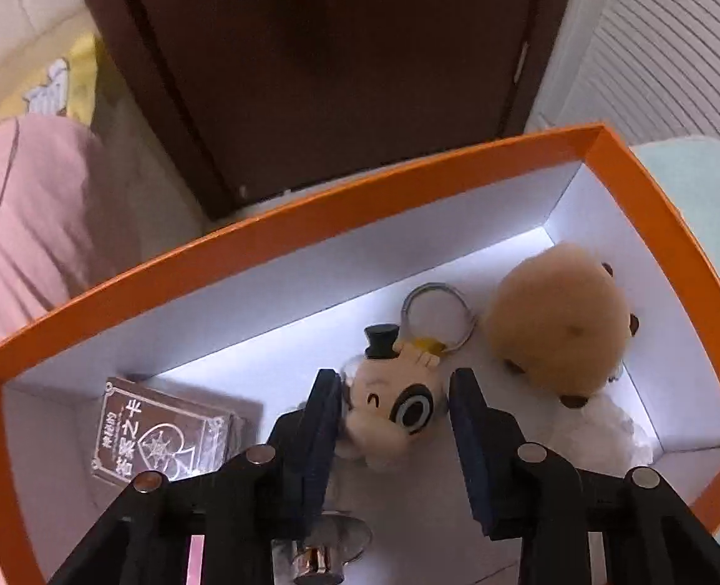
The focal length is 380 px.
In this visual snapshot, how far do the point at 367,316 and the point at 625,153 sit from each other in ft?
0.36

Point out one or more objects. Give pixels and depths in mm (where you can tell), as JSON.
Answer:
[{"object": "tan round plush", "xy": [558, 333], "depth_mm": 111}, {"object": "pink bed", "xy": [22, 220]}, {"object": "orange box", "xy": [683, 233], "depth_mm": 84}, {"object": "cream cartoon keychain doll", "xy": [396, 408], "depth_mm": 100}, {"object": "small metal cap", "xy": [321, 560], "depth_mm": 91}, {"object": "dark door", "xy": [334, 14], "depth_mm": 487}]

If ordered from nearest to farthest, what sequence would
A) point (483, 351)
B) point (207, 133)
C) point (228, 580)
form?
point (228, 580), point (483, 351), point (207, 133)

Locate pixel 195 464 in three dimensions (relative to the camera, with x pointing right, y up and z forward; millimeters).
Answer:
(-56, -57, 110)

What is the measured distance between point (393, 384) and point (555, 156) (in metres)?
0.09

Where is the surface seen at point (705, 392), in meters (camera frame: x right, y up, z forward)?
(0.117, -0.036, 0.088)

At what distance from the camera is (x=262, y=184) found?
0.83 meters

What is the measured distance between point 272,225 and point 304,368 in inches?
2.56

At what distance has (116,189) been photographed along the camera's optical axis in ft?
1.41

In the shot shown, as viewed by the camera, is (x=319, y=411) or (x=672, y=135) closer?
(x=319, y=411)

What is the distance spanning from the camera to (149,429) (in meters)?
0.11

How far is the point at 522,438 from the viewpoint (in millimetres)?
79

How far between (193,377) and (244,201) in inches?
31.36

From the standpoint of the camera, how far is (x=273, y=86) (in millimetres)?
593

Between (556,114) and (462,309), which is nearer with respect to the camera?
(462,309)

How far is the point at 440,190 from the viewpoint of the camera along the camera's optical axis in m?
0.10

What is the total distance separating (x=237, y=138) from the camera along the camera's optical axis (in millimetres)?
682

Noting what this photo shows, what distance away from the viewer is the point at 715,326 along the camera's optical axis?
7.9 centimetres
